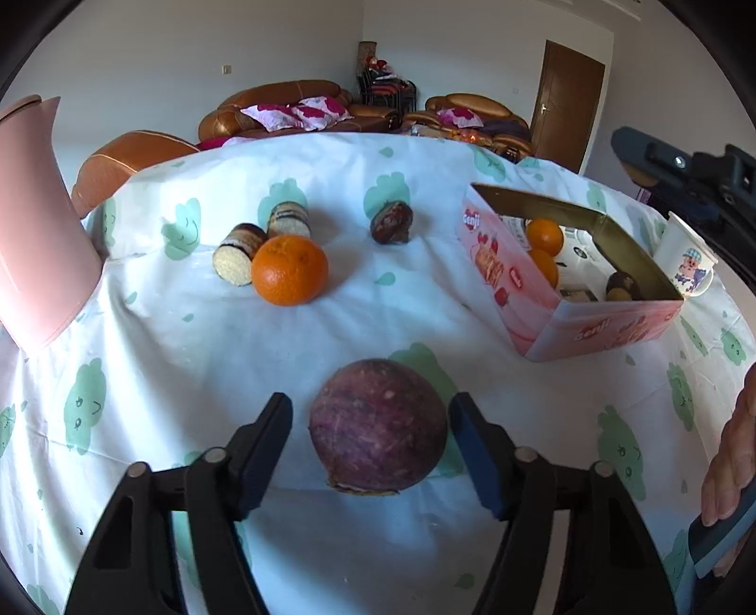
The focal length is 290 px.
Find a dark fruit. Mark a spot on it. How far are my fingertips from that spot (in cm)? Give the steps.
Where the fingertips would meet: pixel (368, 399), depth ≈ 13.1 cm
Dark fruit: pixel (391, 223), depth ≈ 20.1 cm
Ahead = object depth - fingertip depth = 20.1 - 13.1 = 7.0 cm
Right of the fingertips ≈ 1.6 cm
Down from the fingertips ≈ -10.8 cm
Straight-line distance = sqrt(ahead^2 + right^2 + down^2) = sqrt(7.0^2 + 1.6^2 + (-10.8)^2) = 13.0 cm
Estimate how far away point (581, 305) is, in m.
0.123
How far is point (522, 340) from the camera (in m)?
0.158
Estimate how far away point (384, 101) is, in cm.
302.0
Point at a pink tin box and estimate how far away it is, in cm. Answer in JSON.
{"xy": [591, 327], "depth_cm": 13.7}
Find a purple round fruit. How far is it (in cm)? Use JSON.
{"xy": [378, 428], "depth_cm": 8.7}
